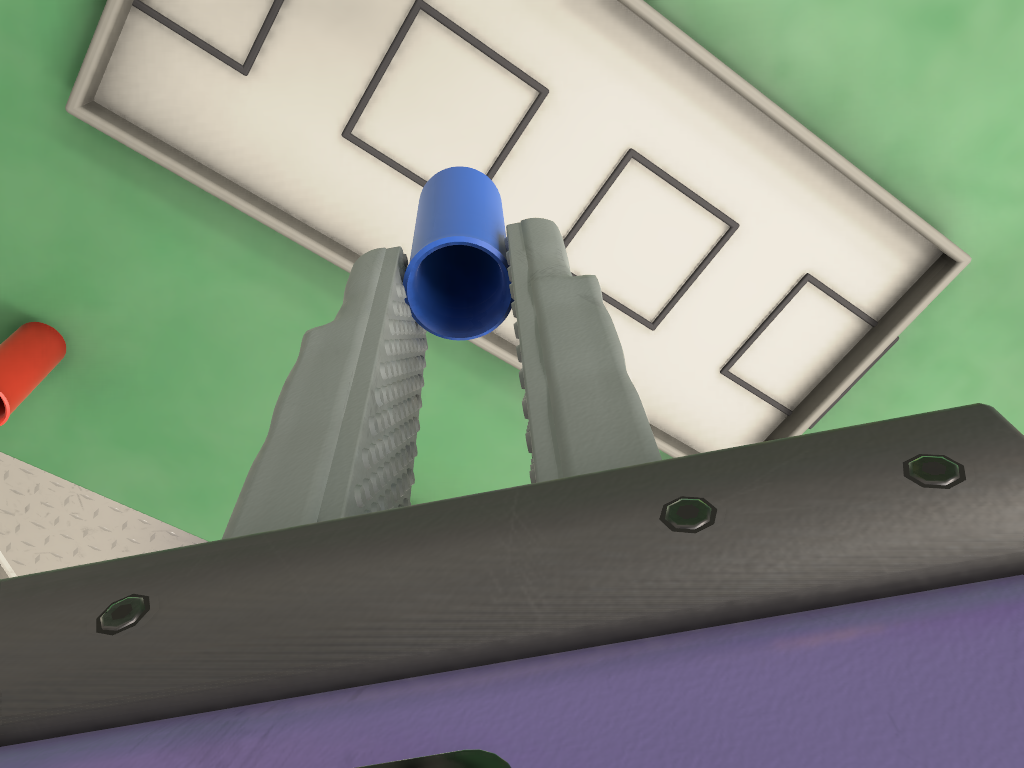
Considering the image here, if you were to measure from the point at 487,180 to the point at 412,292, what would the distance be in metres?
0.05

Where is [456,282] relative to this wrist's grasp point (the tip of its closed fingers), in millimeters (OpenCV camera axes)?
(-3, -2, 11)

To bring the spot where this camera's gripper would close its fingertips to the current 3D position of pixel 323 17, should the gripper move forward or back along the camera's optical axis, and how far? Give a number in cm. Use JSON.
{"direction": "forward", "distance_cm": 11.9}

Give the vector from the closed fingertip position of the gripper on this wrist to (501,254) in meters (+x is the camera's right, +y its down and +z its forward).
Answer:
(0.009, -0.004, -0.019)

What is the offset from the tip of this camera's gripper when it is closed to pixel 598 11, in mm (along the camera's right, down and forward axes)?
(43, -118, 122)

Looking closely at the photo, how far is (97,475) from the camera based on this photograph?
0.41 metres

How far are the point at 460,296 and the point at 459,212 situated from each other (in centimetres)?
2.0

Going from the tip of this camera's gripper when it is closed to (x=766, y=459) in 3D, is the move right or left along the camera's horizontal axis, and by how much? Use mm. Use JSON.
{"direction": "right", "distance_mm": 34}

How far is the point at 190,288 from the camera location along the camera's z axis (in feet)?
1.19

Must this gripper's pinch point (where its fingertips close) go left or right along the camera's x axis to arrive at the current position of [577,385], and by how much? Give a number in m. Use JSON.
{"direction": "right", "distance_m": 0.020}

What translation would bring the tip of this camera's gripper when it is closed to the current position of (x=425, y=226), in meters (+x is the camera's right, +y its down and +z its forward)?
(-0.008, -0.012, -0.006)

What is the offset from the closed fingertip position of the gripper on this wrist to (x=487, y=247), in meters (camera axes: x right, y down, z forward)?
(0.006, -0.005, -0.020)

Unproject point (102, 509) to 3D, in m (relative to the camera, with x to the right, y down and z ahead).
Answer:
(-0.552, 0.169, 1.094)

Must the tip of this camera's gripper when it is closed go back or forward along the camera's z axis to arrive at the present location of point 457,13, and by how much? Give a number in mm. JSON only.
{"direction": "forward", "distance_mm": 120}

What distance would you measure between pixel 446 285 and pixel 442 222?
22 millimetres

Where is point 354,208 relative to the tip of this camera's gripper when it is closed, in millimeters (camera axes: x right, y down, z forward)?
(-55, -51, 155)

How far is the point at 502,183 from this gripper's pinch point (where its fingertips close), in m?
0.16

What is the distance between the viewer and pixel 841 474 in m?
0.07

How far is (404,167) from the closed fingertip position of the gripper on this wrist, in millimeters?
163

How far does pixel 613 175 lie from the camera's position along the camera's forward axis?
1.097 ft
